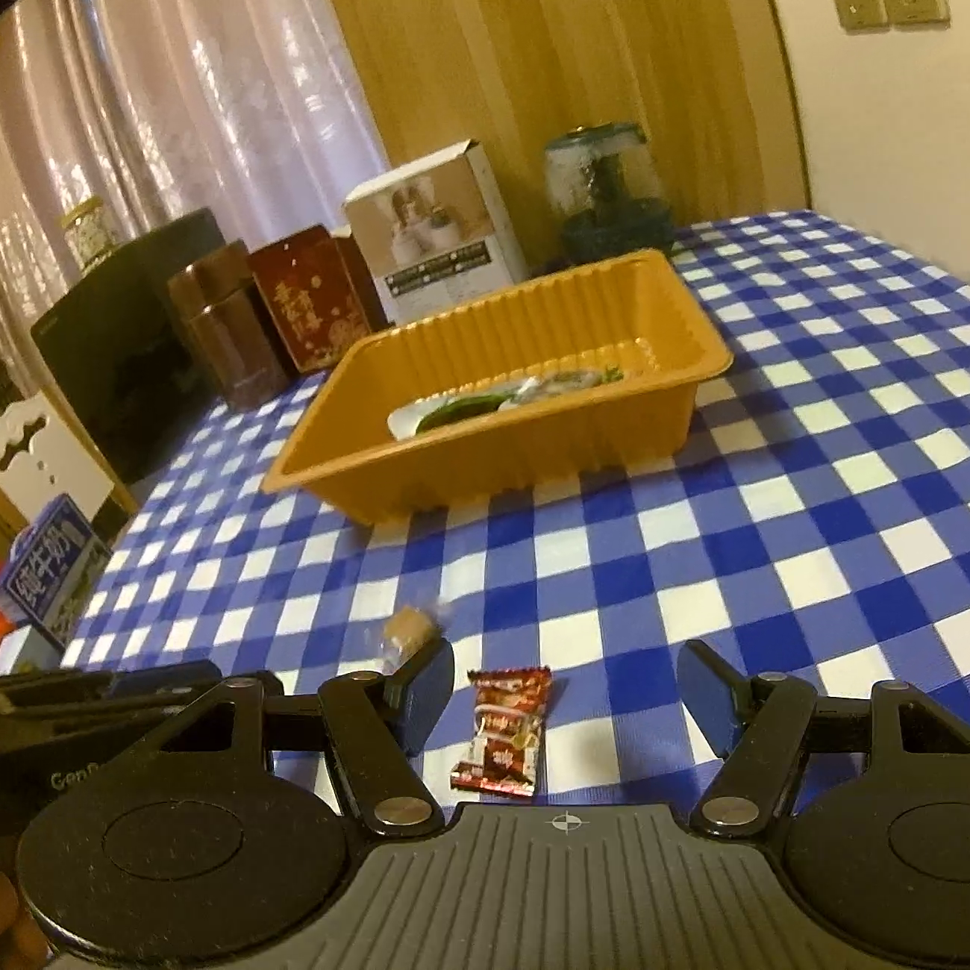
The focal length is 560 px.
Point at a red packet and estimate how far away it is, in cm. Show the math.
Position in the image: (498, 762)
Edges: (475, 724), (543, 734)
Span in the image = √((543 − 475)² + (734 − 724)²) = 69 px
Real span ≈ 2.6 cm
Distance from the camera = focal length × real span / span in the image = 560 × 2.6 / 69 = 21.1 cm
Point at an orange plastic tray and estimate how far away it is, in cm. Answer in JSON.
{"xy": [627, 311], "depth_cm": 42.5}
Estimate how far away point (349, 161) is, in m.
1.169
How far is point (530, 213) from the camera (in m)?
0.605
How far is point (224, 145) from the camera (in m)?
1.065
